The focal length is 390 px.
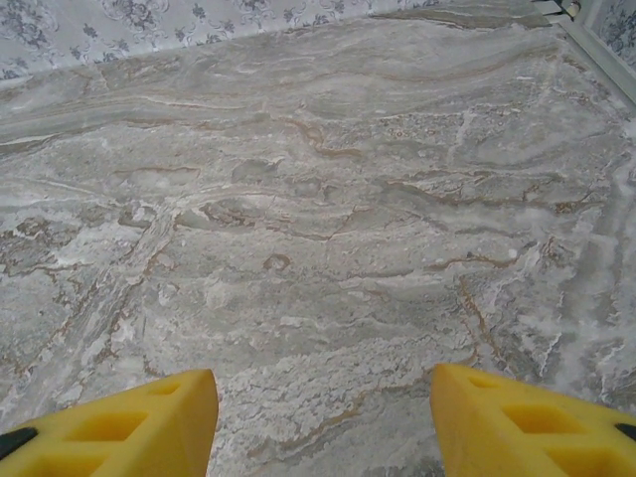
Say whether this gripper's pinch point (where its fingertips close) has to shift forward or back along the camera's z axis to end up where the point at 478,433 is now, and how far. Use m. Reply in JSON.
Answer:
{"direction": "back", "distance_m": 0.025}

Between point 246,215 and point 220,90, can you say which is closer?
point 246,215

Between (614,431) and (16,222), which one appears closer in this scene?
(614,431)

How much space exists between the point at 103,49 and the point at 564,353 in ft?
1.59

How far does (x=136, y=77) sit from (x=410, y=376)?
13.79 inches

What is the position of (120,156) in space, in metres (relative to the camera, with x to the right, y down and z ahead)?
(-0.150, -0.062, 0.291)

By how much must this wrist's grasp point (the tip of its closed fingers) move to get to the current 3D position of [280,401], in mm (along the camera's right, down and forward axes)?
(-18, 37, 78)

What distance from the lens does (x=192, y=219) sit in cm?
24.3

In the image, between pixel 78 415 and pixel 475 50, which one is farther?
pixel 475 50

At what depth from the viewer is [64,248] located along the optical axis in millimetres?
243

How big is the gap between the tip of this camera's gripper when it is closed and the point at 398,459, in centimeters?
8.4

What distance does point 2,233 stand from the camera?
25.9 centimetres

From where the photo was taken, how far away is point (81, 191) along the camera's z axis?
0.27m

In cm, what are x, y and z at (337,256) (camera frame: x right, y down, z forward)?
(1.0, 1.0, 21.2)

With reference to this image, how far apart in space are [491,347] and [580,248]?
0.243ft

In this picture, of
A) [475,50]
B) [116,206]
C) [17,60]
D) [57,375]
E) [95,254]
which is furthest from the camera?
[17,60]

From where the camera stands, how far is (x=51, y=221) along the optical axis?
0.26m

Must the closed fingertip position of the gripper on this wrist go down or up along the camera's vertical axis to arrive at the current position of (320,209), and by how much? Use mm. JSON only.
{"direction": "up", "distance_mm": 53}

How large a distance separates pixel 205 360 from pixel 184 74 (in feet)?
0.89

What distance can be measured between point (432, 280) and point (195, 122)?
0.22m

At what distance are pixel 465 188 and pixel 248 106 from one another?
0.18 meters

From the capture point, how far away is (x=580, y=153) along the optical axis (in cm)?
23.2

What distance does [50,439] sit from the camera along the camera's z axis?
0.205 feet

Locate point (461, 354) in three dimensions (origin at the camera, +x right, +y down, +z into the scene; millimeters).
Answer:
(64, 52, 173)

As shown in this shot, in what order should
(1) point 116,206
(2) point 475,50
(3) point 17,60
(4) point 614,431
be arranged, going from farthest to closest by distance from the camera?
1. (3) point 17,60
2. (2) point 475,50
3. (1) point 116,206
4. (4) point 614,431

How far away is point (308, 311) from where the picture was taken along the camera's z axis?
19.6 centimetres

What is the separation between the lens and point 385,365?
175mm
